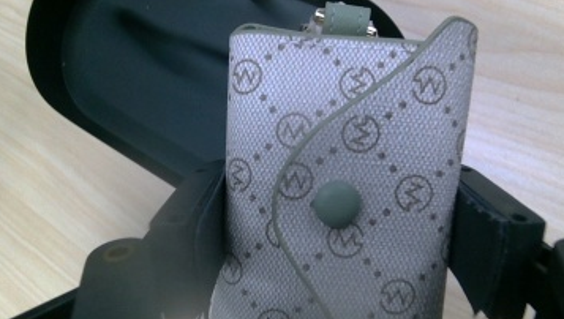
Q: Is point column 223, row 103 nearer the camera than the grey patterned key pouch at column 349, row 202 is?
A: No.
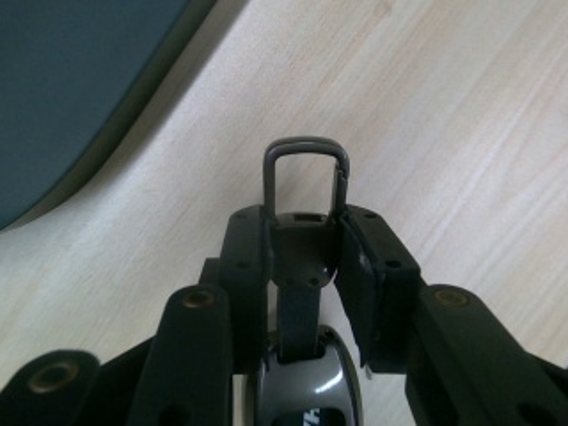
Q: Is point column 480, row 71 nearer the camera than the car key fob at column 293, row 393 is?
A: No.
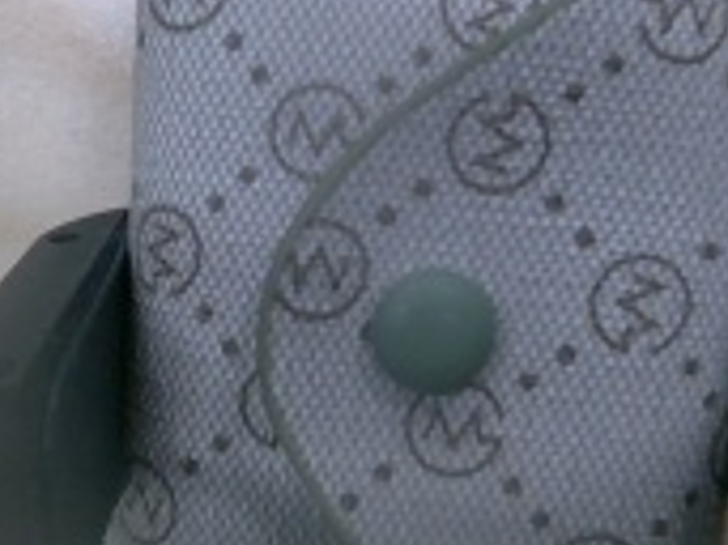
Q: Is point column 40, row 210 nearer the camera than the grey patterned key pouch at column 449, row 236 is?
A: No.
